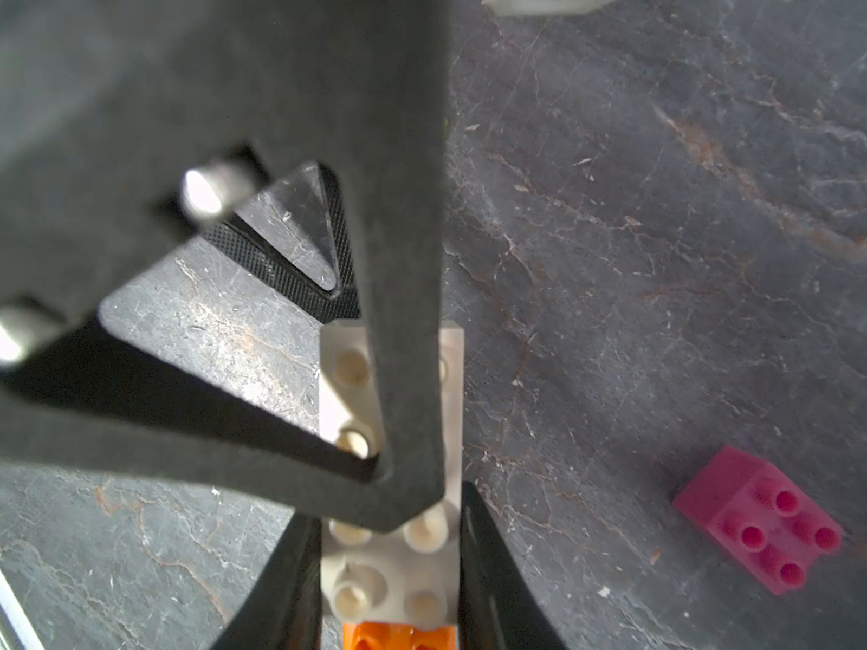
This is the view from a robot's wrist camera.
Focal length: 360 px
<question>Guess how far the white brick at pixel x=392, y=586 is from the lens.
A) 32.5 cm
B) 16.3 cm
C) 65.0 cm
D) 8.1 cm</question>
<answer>D)</answer>
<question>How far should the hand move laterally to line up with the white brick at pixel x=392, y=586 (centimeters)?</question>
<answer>Right: 0.2 cm</answer>
